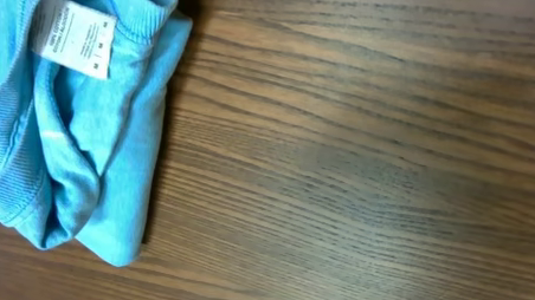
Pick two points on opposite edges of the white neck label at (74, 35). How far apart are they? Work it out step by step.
True span ~ 2.7 cm
Edge pixels: (63, 65), (85, 7)
Span in pixels = sqrt((85 - 63)**2 + (65 - 7)**2) = 62 px
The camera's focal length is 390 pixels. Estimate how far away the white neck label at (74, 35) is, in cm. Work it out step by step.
Distance from the camera = focal length * true span / span in pixels = 390 * 2.7 / 62 = 17.0 cm
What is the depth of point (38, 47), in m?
0.168
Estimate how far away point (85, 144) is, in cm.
18.8
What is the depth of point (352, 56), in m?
0.171
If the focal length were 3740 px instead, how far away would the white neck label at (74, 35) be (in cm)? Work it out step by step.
Distance from the camera = focal length * true span / span in pixels = 3740 * 2.7 / 62 = 162.9 cm
